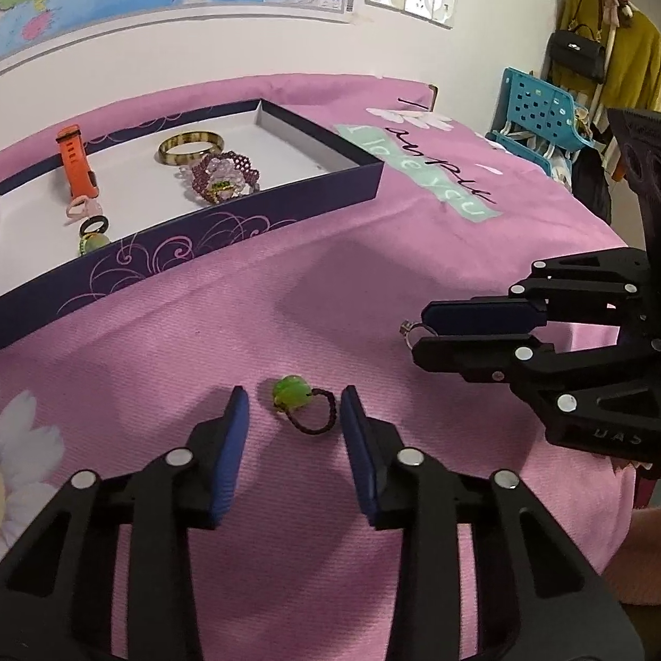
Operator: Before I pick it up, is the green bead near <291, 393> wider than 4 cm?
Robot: no
